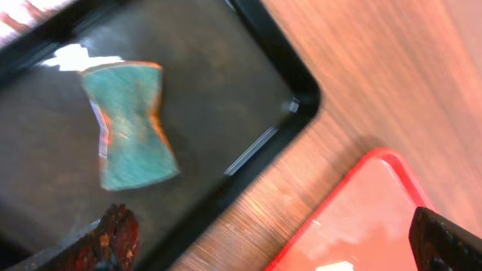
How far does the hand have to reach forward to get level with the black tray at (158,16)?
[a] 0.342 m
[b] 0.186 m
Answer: b
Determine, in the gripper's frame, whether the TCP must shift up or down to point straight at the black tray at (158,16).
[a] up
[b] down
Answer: a
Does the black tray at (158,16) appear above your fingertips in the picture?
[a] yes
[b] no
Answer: a
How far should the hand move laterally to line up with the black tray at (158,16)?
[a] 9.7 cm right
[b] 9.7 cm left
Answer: b
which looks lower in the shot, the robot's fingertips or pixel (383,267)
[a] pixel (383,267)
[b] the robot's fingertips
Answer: a
